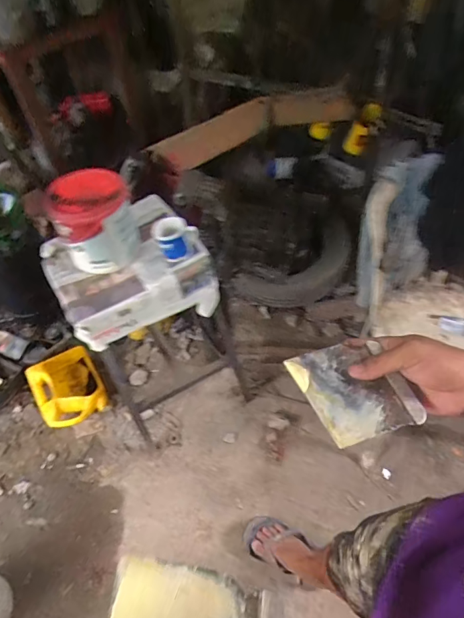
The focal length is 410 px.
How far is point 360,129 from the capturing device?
151.0cm

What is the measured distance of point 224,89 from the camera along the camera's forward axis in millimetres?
1736

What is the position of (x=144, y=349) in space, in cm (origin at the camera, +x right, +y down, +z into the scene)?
(-37.4, 17.2, 174.4)

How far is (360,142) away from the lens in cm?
163.9

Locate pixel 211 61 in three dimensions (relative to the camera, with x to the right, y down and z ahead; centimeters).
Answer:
(-8.0, -97.4, 160.5)

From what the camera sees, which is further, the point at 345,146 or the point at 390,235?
the point at 345,146

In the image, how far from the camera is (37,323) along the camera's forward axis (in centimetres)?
168.0

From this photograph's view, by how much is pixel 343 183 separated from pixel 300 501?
1.560 meters

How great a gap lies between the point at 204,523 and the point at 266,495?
8.56 inches

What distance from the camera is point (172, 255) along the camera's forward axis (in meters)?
1.011

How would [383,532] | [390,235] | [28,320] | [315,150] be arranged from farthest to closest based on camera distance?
1. [315,150]
2. [28,320]
3. [390,235]
4. [383,532]

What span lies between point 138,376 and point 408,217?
3.722 feet

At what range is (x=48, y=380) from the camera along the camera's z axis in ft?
5.192

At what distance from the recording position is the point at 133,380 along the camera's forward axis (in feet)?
5.387

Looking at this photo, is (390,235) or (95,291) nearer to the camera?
(95,291)

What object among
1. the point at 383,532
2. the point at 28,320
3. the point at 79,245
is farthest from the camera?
the point at 28,320

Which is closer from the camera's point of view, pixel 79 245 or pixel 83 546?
pixel 79 245

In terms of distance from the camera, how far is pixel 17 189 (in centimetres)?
217.6

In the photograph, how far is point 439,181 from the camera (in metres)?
1.054

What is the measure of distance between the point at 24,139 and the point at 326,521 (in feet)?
6.856

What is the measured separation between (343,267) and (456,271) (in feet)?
1.701

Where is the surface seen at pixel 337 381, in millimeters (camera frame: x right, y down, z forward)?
(110, 76, 429)

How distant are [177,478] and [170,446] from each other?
4.39 inches
